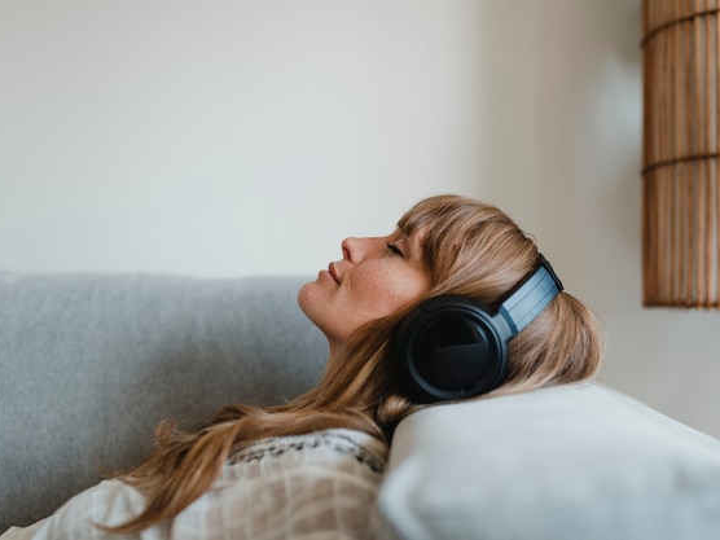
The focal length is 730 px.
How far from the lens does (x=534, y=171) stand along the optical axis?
4.99 ft

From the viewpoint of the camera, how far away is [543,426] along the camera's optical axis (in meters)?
0.56

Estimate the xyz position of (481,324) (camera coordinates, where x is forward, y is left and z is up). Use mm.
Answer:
(705, -118, -53)

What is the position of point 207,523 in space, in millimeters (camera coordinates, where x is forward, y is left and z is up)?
(661, 139, -231)

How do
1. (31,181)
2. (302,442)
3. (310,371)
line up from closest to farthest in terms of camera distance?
1. (302,442)
2. (310,371)
3. (31,181)

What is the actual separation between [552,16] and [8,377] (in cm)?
124

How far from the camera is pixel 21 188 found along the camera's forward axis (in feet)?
4.80

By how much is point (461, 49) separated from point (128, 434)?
0.99 meters

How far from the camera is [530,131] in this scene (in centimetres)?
152

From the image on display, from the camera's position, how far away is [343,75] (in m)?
1.49

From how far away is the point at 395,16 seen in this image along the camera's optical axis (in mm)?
1495

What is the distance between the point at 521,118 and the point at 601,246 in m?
0.32

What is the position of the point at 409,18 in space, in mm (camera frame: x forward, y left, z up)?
(1499, -103, 519)

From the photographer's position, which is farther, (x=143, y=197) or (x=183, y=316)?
(x=143, y=197)

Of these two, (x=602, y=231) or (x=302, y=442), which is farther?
(x=602, y=231)

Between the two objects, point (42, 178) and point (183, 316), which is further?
point (42, 178)

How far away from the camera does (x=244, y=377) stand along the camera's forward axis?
1.12 m

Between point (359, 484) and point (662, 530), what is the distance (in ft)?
0.78

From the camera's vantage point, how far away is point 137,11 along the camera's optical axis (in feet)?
4.81

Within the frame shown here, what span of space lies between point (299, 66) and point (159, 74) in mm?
283

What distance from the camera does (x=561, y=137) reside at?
1.53 meters

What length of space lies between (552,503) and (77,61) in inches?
52.2

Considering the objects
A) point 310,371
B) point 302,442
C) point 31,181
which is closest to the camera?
point 302,442
